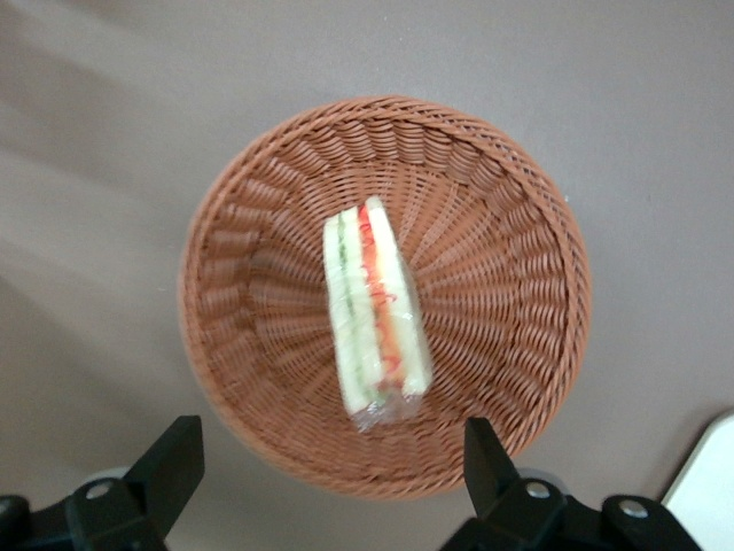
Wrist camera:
Does the tray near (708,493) lie left or right of the jaws?
From what I can see, right.

Tool frame: the tray's up/down offset from the tool axis?
Around 15.9 centimeters down, I think.

Guess how far the sandwich is from the lens.
27.2 centimeters.

Figure out the three-component gripper-frame offset to the basket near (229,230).
Looks like 9.3 centimeters to the left, 6.1 centimeters up and 18.5 centimeters forward.

Gripper aimed at the sandwich, within 0.89 centimeters?
no

